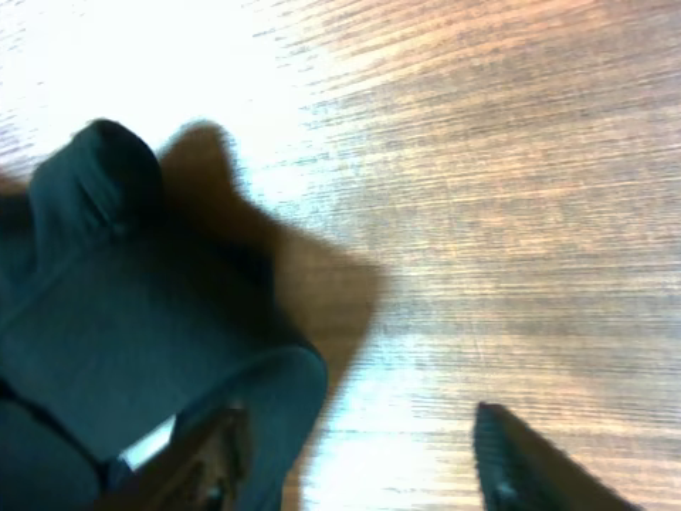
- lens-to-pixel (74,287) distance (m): 0.150
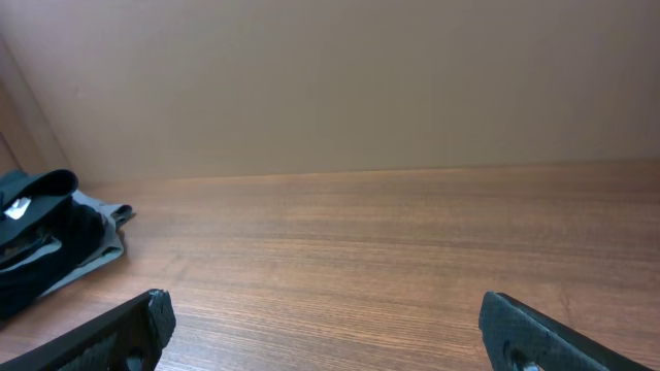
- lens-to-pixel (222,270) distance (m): 0.443
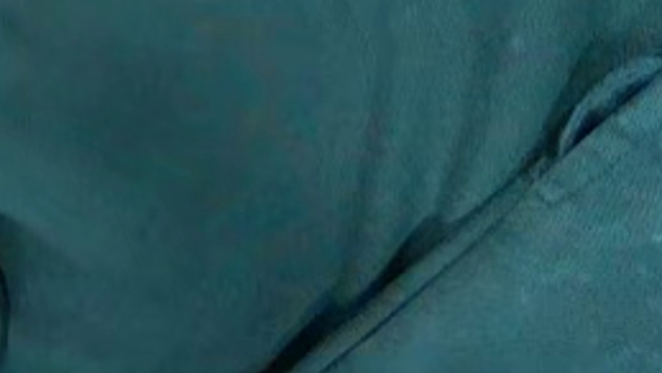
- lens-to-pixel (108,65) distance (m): 0.284
